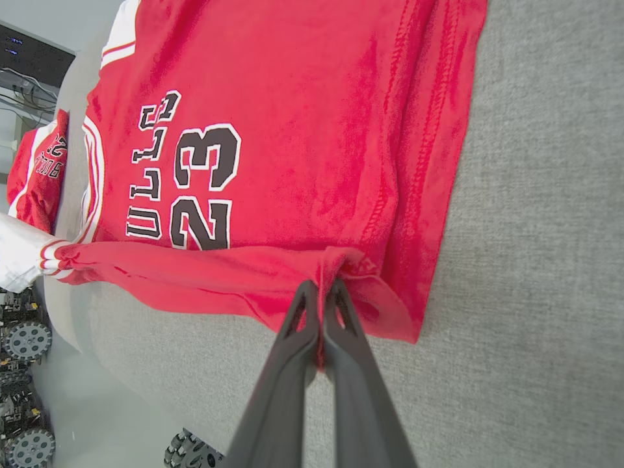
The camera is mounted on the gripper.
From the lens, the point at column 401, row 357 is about 5.8 inches away.
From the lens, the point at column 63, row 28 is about 32.9 inches away.
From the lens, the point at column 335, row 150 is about 6.4 inches away.
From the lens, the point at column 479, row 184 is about 5.2 inches away.
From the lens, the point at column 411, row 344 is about 5.7 inches away.
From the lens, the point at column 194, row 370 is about 9.4 inches away.
